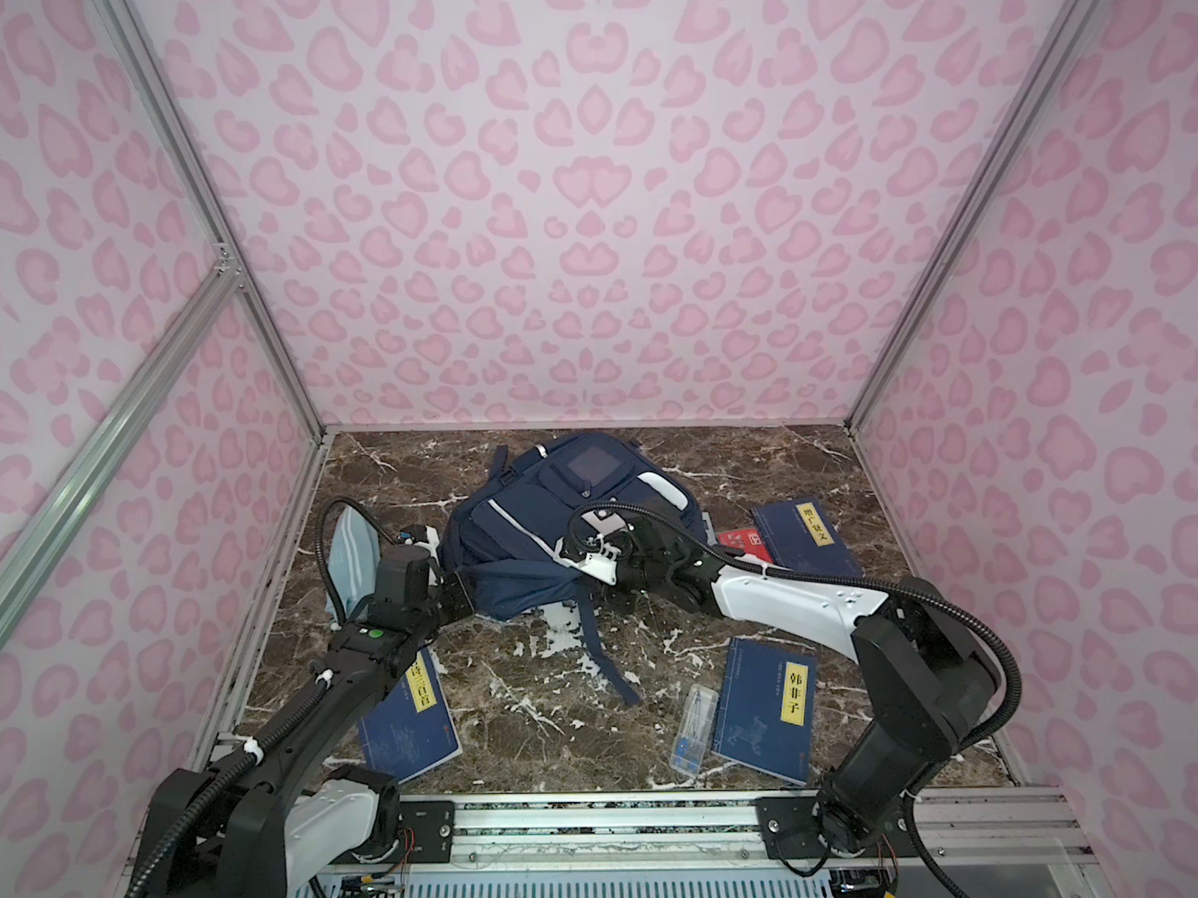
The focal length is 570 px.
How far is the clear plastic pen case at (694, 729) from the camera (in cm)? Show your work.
True size ≈ 12.6 cm
Edge pixels: (684, 772), (705, 686)
Size in pixels = sqrt((705 - 684)^2 + (772 - 686)^2) = 89 px
Depth = focal length * true size / size in pixels = 570 * 12.6 / 89 = 80.7 cm
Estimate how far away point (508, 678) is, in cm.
88.6
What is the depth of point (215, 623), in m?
0.935
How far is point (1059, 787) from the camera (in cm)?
78.1
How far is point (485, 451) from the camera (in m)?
1.190
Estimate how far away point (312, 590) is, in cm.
98.8
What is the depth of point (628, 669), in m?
0.891
